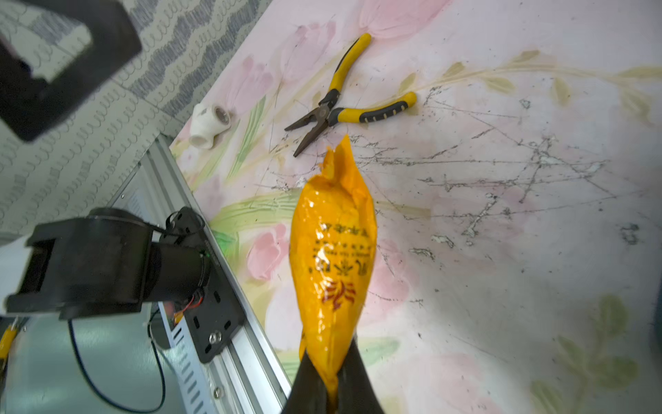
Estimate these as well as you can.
What's the distance to the orange-yellow tea bag from the camera position?
A: 29.3 centimetres B: 11.2 centimetres C: 6.9 centimetres D: 18.1 centimetres
C
I'd like to know the width of the orange-yellow tea bag.
A: 2.6 centimetres B: 4.6 centimetres
A
